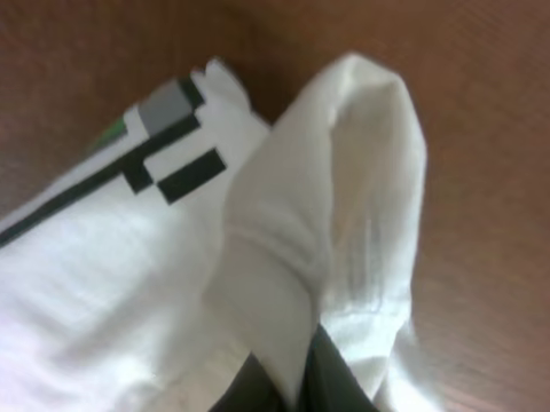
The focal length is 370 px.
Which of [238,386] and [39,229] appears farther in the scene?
[39,229]

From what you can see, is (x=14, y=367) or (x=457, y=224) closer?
(x=14, y=367)

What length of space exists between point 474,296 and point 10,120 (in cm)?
23.9

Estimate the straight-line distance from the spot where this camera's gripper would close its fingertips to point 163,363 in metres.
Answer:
0.07

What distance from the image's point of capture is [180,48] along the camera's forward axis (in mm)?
170

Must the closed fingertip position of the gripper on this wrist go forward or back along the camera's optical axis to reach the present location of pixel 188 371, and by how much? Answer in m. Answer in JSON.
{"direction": "forward", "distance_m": 0.053}

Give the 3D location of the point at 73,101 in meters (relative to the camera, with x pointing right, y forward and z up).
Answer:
(-0.090, 0.171, 0.047)

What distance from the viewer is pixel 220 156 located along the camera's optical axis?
14.3 centimetres

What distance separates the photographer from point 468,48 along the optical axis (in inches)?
6.92

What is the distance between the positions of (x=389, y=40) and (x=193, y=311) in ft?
0.49

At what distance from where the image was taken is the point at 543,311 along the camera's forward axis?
0.19m

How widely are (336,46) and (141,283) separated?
135mm

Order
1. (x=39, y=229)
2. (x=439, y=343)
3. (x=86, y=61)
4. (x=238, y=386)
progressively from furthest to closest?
(x=439, y=343), (x=86, y=61), (x=39, y=229), (x=238, y=386)

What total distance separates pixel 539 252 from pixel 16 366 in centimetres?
24.2

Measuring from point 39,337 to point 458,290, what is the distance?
0.19 metres

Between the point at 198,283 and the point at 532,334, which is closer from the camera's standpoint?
the point at 198,283

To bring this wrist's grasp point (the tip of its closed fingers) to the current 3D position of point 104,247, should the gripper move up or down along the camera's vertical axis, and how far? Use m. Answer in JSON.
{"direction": "up", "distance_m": 0.019}

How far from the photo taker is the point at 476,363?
192 mm

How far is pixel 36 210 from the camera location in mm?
141

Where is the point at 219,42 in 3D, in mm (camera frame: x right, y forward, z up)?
(-25, 171, 75)

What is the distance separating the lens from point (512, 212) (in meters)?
0.18

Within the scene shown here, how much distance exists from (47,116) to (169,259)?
0.298ft

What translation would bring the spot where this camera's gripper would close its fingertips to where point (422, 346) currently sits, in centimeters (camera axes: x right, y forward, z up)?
(7.2, 9.5, -3.9)

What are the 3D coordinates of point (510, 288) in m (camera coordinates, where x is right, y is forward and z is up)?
(0.125, 0.189, -0.044)

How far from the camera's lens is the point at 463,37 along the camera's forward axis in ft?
0.57

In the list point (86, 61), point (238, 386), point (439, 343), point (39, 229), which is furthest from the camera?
point (439, 343)

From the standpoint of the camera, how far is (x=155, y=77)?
0.17 metres
